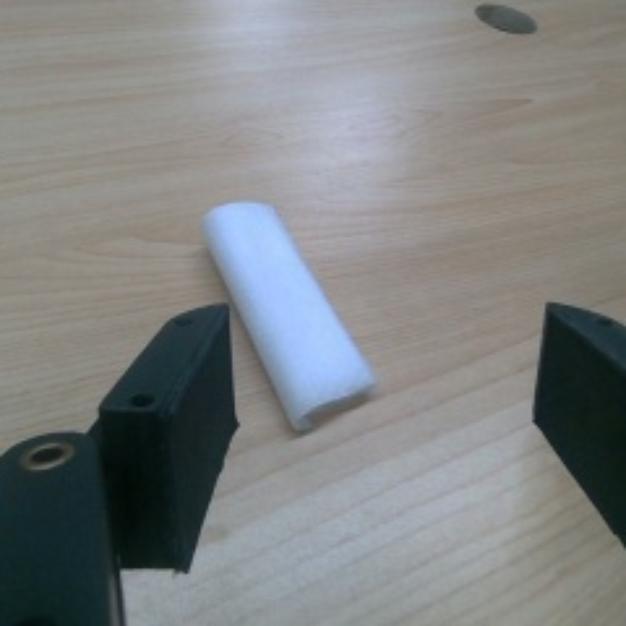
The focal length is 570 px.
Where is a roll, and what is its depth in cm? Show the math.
Location: (288, 314)
Opposite edges: (246, 327), (321, 289)
Size in pixels = sqrt((321 - 246)^2 + (327 - 289)^2) = 84 px
Physical size: about 3.0 cm
Distance from the camera = focal length * physical size / size in pixels = 570 * 3.0 / 84 = 20.4 cm
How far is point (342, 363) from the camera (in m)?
0.191
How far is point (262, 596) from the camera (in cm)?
15.5
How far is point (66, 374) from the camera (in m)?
0.187
